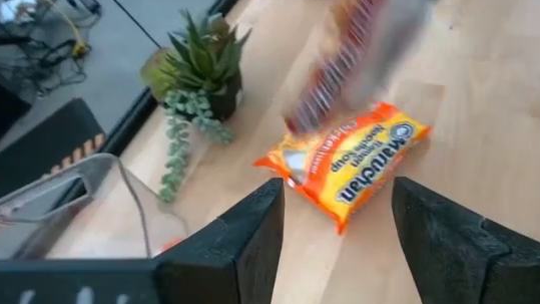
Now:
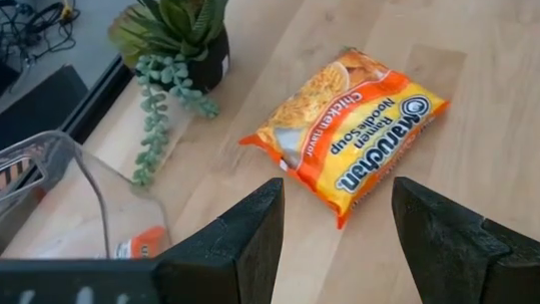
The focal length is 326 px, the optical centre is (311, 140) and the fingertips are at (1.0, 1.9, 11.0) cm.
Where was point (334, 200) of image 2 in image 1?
[334, 211]
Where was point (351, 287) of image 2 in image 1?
[350, 287]
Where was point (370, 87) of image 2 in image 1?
[363, 116]
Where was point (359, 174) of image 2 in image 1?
[355, 188]
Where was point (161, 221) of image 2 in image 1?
[183, 233]
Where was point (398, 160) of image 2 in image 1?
[388, 176]
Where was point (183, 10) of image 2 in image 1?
[207, 53]
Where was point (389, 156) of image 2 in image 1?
[380, 173]
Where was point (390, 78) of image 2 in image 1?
[380, 108]
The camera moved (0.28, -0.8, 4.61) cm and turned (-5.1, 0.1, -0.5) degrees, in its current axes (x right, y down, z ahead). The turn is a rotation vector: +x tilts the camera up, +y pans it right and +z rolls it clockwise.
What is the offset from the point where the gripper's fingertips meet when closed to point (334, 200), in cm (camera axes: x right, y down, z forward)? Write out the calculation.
Match in image 1: (334, 211)
Lens distortion: small
Without the rotation = (334, 211) rotated by (5.1, -0.1, 0.5) degrees = (333, 181)
Disparity in y = 181 − 200 = -19 px
Pixels from centre = 181 − 140 = 41 px
Depth = (focal length × move down − pixels from centre × move ahead) ÷ disparity = (326 × (-0.8) − 41 × 4.61) ÷ (-19) = (-260.8 − 189.01) ÷ (-19) = -449.81 ÷ (-19) = 23.7 cm
Right of the camera = (x − centre x) × depth ÷ focal length = (334 − 311) × 23.7 ÷ 326 = 1.7 cm
Down from the camera = (y − centre y) × depth ÷ focal length = (200 − 140) × 23.7 ÷ 326 = 4.4 cm
From the fingertips = (right, down, depth) − fingertips = (1.7, 4.4, 23.7) − (1.0, 1.9, 11.0) = (0.7, 2.5, 12.7) cm
If I closed now, would that point be between the fingertips? no
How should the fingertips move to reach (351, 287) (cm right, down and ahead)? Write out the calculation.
Match in image 1: (350, 287)
Lens distortion: small
Without the rotation = (350, 287) rotated by (5.1, -0.1, 0.5) degrees = (347, 254)
Disparity in y = 254 − 287 = -33 px
Pixels from centre = 254 − 140 = 114 px
Depth = (focal length × move down − pixels from centre × move ahead) ÷ disparity = (326 × (-0.8) − 114 × 4.61) ÷ (-33) = (-260.8 − 525.54) ÷ (-33) = -786.34 ÷ (-33) = 23.8 cm
Right of the camera = (x − centre x) × depth ÷ focal length = (351 − 311) × 23.8 ÷ 326 = 2.9 cm
Down from the camera = (y − centre y) × depth ÷ focal length = (287 − 140) × 23.8 ÷ 326 = 10.7 cm
From the fingertips = (right, down, depth) − fingertips = (2.9, 10.7, 23.8) − (1.0, 1.9, 11.0) = (1.9, 8.8, 12.8) cm
If I closed now, would that point be between the fingertips? no
